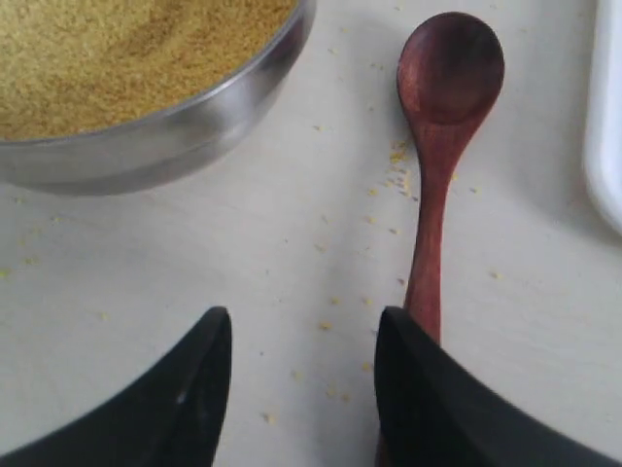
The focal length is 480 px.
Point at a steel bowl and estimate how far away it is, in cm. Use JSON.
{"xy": [148, 151], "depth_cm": 12.0}
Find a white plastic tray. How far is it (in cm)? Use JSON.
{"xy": [604, 128], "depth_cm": 18.3}
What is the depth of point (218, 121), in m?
0.124
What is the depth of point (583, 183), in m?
0.182
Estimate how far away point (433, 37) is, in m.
0.197
